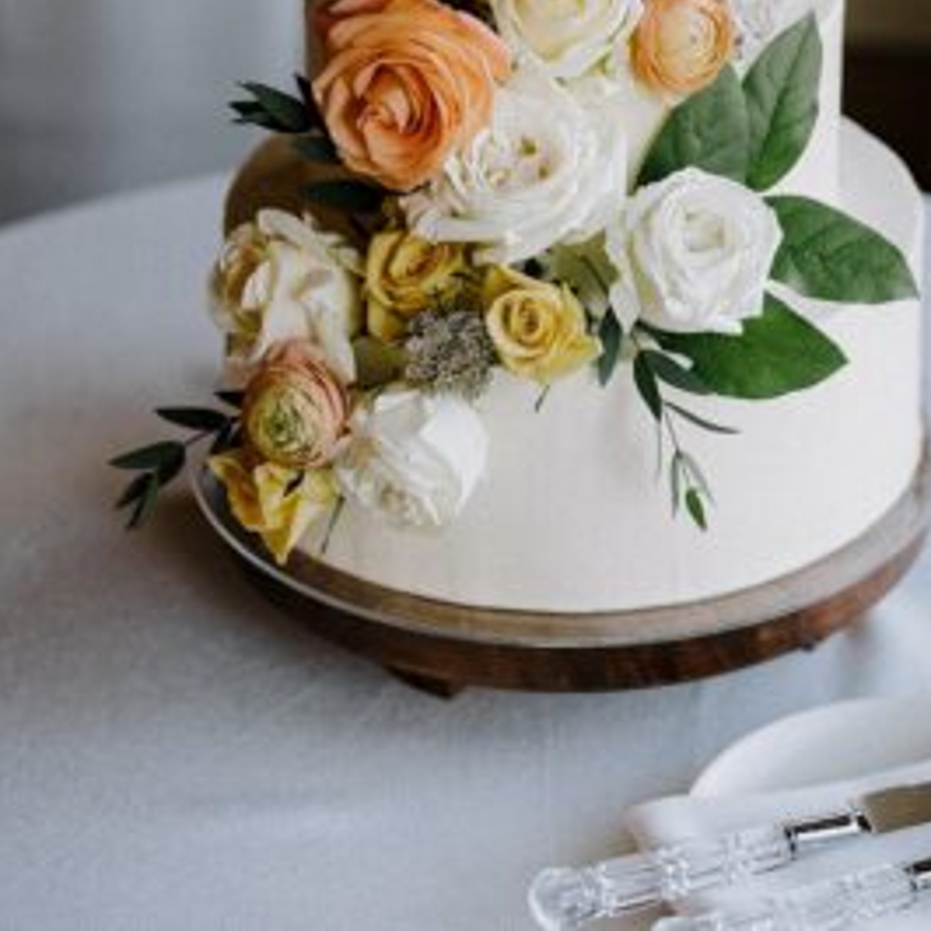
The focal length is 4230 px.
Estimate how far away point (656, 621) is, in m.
1.553
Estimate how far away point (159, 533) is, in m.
1.688
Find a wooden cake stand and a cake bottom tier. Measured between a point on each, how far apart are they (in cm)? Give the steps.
Wooden cake stand: at (586, 635), depth ~ 154.1 cm
Cake bottom tier: at (614, 488), depth ~ 154.3 cm
Gap in the image plane ~ 5.4 cm
Depth gap = 154.3 - 154.1 = 0.2 cm
Total distance = sqrt(gap in the image plane**2 + depth gap**2) = sqrt(5.4**2 + 0.2**2) = 5.4 cm
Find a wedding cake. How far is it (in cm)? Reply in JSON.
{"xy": [568, 43], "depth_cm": 148.5}
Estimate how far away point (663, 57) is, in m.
1.503
